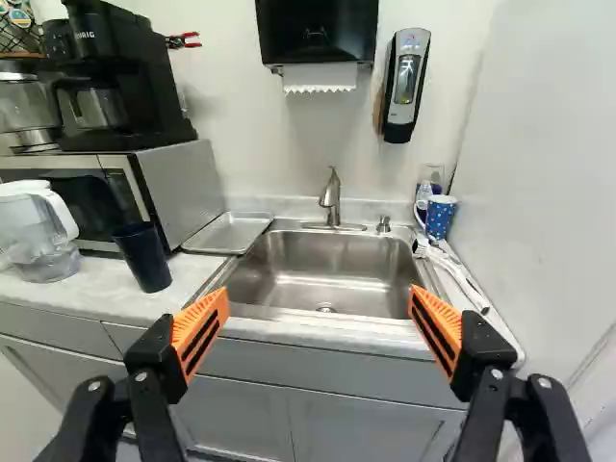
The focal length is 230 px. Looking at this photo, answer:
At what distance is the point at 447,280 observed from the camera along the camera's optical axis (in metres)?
0.623

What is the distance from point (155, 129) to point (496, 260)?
98.4 cm

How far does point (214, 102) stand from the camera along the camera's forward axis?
2.834 feet

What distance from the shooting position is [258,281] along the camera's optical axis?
0.832 m

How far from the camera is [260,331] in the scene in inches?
19.54

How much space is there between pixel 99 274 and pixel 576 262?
3.553 feet

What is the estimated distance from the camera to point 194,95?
86.1 cm

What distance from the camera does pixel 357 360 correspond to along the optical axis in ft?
1.609

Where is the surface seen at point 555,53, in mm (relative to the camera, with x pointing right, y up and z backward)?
(440, 345, -396)

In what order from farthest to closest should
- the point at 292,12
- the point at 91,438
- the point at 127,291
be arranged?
the point at 127,291 > the point at 292,12 > the point at 91,438

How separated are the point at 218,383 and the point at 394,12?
3.840ft

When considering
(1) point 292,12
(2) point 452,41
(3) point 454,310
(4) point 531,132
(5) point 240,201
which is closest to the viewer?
(3) point 454,310

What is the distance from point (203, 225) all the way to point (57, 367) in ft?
2.183

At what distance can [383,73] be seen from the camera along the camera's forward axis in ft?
2.474

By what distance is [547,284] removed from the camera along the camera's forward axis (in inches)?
15.52

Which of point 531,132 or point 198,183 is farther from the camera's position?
point 198,183

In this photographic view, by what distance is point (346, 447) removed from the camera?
2.282 feet

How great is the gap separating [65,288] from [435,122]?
1.236 meters

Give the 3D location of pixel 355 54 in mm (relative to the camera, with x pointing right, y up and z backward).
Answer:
(99, 468, -570)

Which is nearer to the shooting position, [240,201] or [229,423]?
[229,423]

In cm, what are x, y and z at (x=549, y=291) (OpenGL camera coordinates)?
(40.2, -8.6, -38.8)

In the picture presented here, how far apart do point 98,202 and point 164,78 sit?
0.409 m

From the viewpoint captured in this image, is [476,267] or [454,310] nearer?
[454,310]
